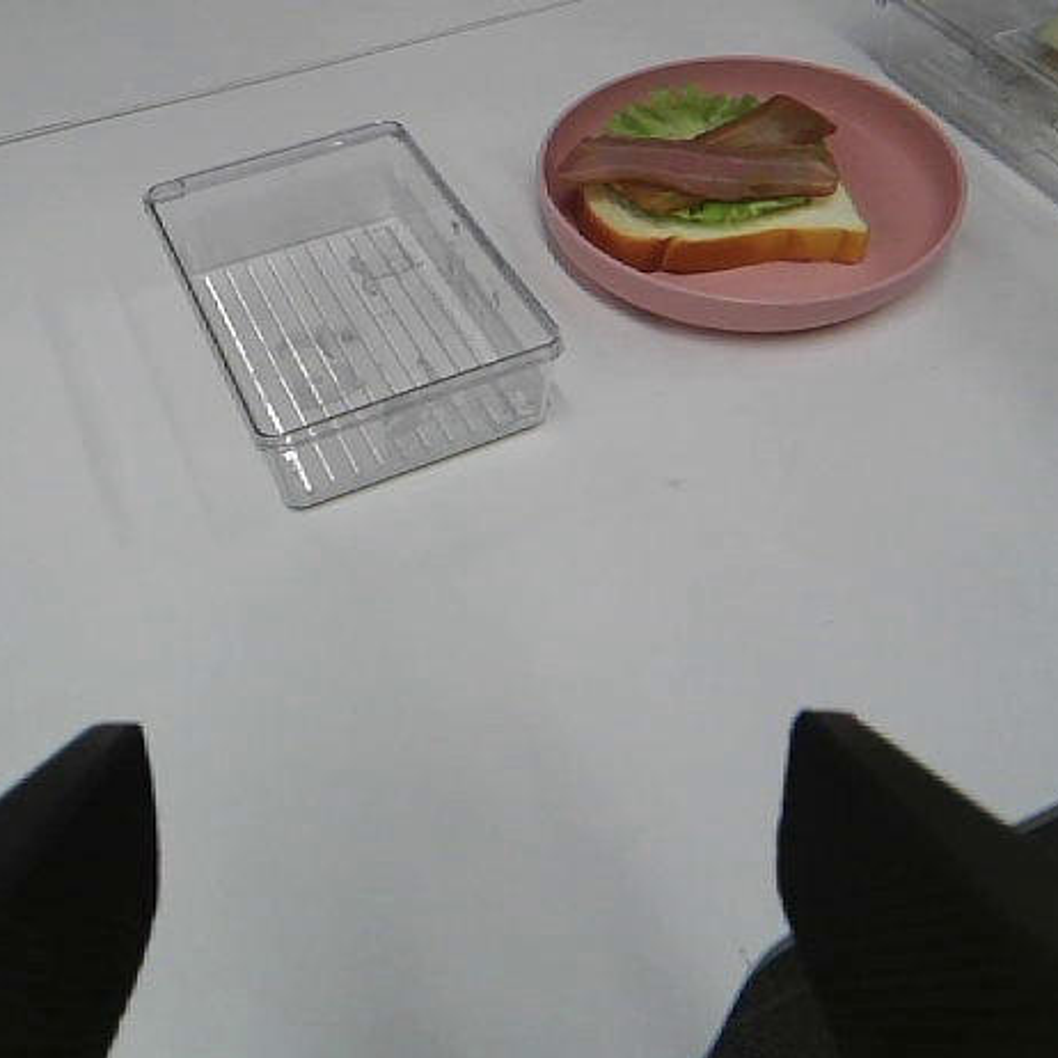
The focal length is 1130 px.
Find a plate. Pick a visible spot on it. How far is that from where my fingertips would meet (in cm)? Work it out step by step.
Where the fingertips would meet: pixel (462, 796), depth ≈ 12.1 cm
Plate: pixel (896, 159), depth ≈ 58.9 cm
Ahead = object depth - fingertip depth = 58.9 - 12.1 = 46.8 cm
Right of the fingertips ≈ 22.4 cm
Down from the fingertips ≈ -20.8 cm
Distance = √(ahead² + right² + down²) = √(46.8² + 22.4² + (-20.8)²) = 55.9 cm
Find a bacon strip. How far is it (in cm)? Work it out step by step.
Location: (704, 170)
Edge pixels: (562, 163), (836, 175)
Size in pixels = √((836 - 562)² + (175 - 163)²) = 274 px
Physical size ≈ 13.6 cm
Distance from the camera = focal length · physical size / size in pixels = 1130 · 13.6 / 274 = 56.1 cm
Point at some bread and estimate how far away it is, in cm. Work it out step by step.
Location: (820, 230)
Edge pixels: (580, 227), (866, 230)
Size in pixels = √((866 - 580)² + (230 - 227)²) = 286 px
Physical size ≈ 13.6 cm
Distance from the camera = focal length · physical size / size in pixels = 1130 · 13.6 / 286 = 53.7 cm
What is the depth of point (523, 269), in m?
0.57
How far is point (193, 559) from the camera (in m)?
0.46
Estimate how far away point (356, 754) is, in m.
0.40
